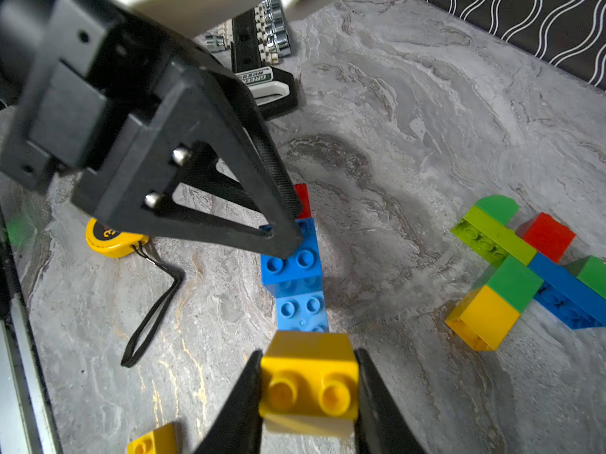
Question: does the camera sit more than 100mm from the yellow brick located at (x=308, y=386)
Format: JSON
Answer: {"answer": false}

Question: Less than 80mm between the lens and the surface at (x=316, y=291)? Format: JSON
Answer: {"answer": false}

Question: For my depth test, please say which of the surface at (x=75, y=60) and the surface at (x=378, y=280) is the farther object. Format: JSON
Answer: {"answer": "surface at (x=378, y=280)"}

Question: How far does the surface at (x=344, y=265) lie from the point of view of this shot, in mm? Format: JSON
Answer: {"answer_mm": 269}

